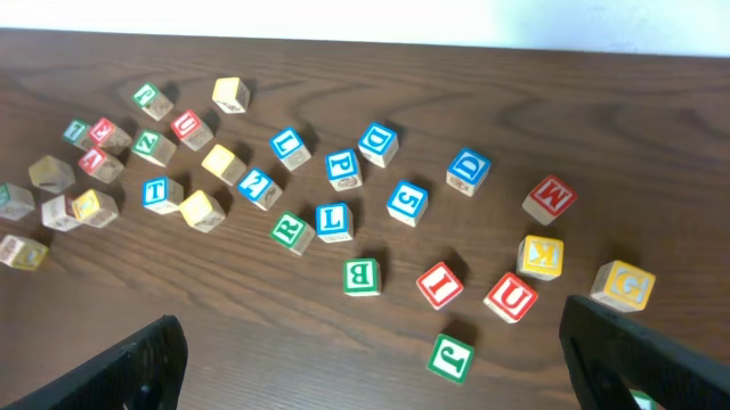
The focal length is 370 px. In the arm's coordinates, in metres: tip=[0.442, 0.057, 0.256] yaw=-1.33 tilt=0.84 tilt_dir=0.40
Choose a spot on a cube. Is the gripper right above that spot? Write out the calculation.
Cube: at (510, 300)
Going straight down, the gripper lands at: (413, 353)
Offset right in the image: about 0.083 m
Offset up in the image: about 0.040 m
Image right, in the arm's axes = (cos(yaw), sin(yaw)) = (cos(-1.33), sin(-1.33)) = (0.238, -0.971)
Image up, in the arm's axes = (-sin(yaw), cos(yaw)) = (0.971, 0.238)
Move = offset right * image right + offset up * image up = 0.083 * (0.238, -0.971) + 0.040 * (0.971, 0.238) = (0.059, -0.071) m
Target = tip + move = (0.442, 0.057) + (0.059, -0.071) = (0.501, -0.014) m
Length of the move = sqrt(0.059^2 + (-0.071)^2) = 0.092 m
Lined up (within 0.02 m)? 0.092 >= 0.02, so no
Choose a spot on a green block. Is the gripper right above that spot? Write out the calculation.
Green block: at (449, 363)
Going straight down, the gripper lands at: (413, 353)
Offset right in the image: about 0.030 m
Offset up in the image: about -0.008 m
Image right, in the arm's axes = (cos(yaw), sin(yaw)) = (cos(-1.33), sin(-1.33)) = (0.238, -0.971)
Image up, in the arm's axes = (-sin(yaw), cos(yaw)) = (0.971, 0.238)
Move = offset right * image right + offset up * image up = 0.030 * (0.238, -0.971) + (-0.008) * (0.971, 0.238) = (-0.001, -0.031) m
Target = tip + move = (0.442, 0.057) + (-0.001, -0.031) = (0.441, 0.026) m
Length of the move = sqrt((-0.001)^2 + (-0.031)^2) = 0.031 m
Lined up (within 0.02 m)? 0.031 >= 0.02, so no
